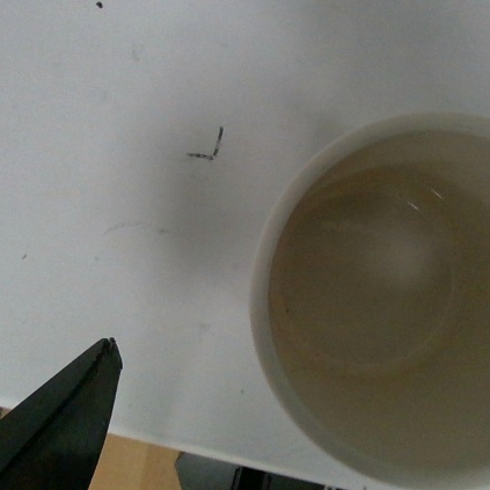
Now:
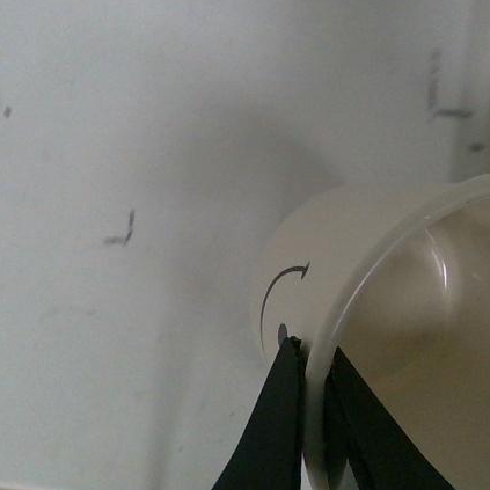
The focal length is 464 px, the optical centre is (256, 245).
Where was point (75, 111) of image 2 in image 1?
[172, 13]
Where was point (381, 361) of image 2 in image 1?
out of view
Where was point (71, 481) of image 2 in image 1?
[118, 415]
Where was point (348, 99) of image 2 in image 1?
[463, 37]
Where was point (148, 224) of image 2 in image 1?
[238, 142]
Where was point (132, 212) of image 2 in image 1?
[221, 129]
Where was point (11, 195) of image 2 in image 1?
[90, 93]
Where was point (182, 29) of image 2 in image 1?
out of view
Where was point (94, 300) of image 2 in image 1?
[168, 218]
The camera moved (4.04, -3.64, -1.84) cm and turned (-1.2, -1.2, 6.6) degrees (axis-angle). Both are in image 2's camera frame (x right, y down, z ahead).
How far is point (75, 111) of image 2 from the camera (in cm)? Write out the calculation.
In image 1: (172, 13)
Lens distortion: small
Corrected for the turn = (172, 13) rotated by (1.2, 1.2, -6.6) degrees = (154, 13)
Parallax in y = 13 - 111 = -98 px
Pixels from centre = 13 - 245 = -232 px
Depth = (focal length × move down - pixels from centre × move ahead) / parallax = (464 × (-3.64) - (-232) × (-1.84)) / (-98) = (-1688.96 - 426.88) / (-98) = -2115.84 / (-98) = 21.6 cm
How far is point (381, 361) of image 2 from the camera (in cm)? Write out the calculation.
In image 1: out of view, so can't triangulate
Depth by eye ≈ 18.0 cm
